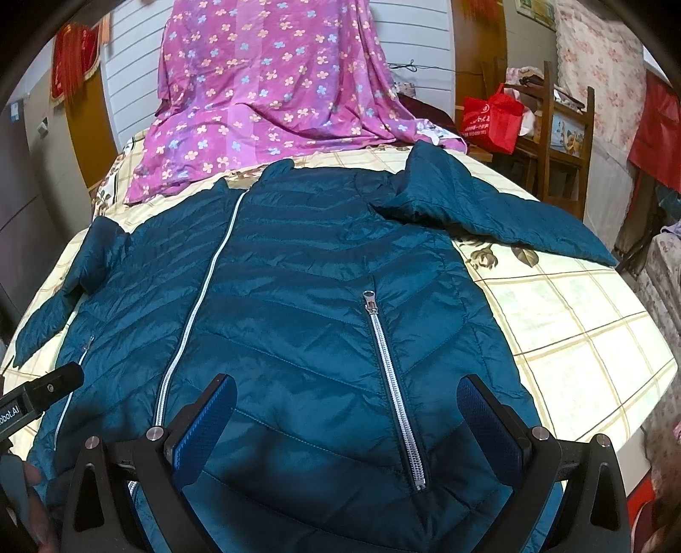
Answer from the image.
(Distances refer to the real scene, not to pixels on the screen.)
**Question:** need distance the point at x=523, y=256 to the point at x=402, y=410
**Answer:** Around 27.7cm.

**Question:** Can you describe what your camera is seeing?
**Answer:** Two black gripper jaws with blue pads are held over a garment laid out on a pale checked cover, with a patterned cloth, a wooden chair and household items behind it.

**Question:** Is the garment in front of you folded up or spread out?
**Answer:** It is spread out flat, with its sleeves reaching out to the sides.

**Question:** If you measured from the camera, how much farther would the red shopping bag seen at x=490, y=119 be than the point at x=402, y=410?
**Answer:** Around 62.5cm.

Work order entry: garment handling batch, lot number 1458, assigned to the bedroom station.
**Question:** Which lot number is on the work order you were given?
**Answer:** Lot number 1458

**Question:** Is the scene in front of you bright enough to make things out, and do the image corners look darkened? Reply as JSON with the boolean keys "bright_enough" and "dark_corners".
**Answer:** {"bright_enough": true, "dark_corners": true}

